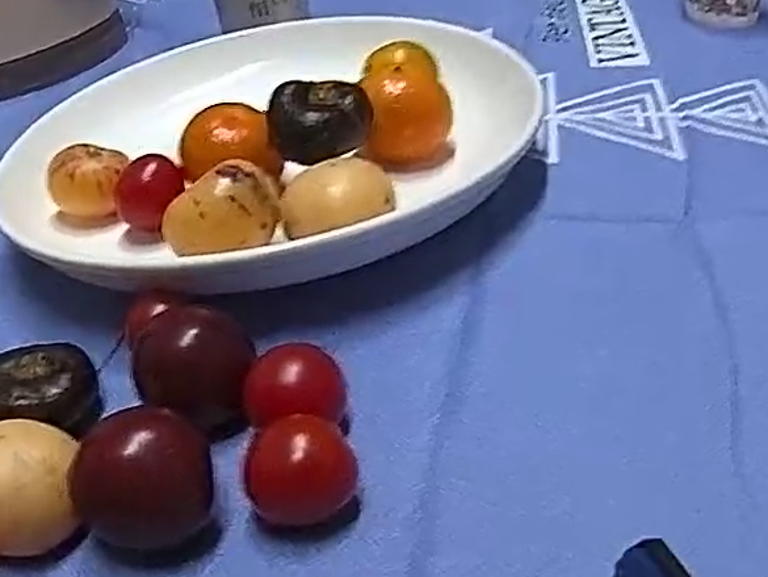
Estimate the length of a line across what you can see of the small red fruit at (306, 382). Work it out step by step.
Real size: about 2.9 cm
Edges: (243, 387), (344, 380)
Apparent size = sqrt((344 - 243)^2 + (387 - 380)^2) = 101 px
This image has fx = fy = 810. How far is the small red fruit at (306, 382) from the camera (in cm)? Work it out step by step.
Distance from the camera = focal length * real size / apparent size = 810 * 2.9 / 101 = 23.3 cm
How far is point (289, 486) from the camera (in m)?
0.20
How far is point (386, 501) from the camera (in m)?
0.22
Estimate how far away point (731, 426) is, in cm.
20.9
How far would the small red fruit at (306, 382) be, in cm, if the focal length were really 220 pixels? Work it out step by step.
Distance from the camera = focal length * real size / apparent size = 220 * 2.9 / 101 = 6.3 cm
